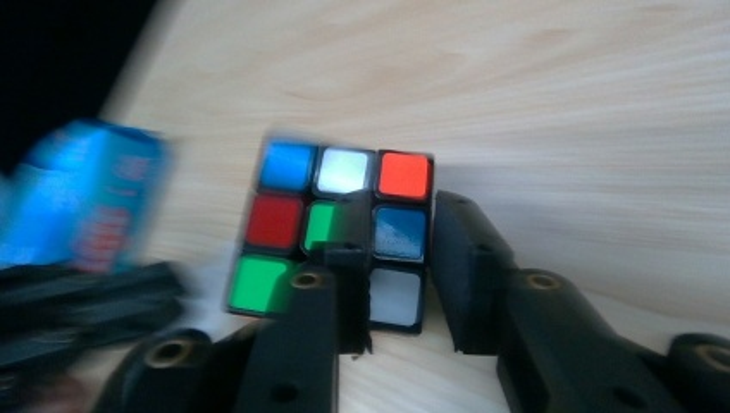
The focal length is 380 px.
How far is the blue packet at column 86, row 202 from me, looking through this camera? (in cm)
Answer: 29.7
Compute the depth of the surface at column 364, row 288 in camera coordinates. (in cm)
Answer: 7.6
Roughly how far is the surface at column 159, row 36 from the surface at column 129, row 336 in the actual scene? (in cm)
Answer: 52.9
I want to know how far the surface at column 159, row 36 is from the camera. (in cm)
Answer: 54.4
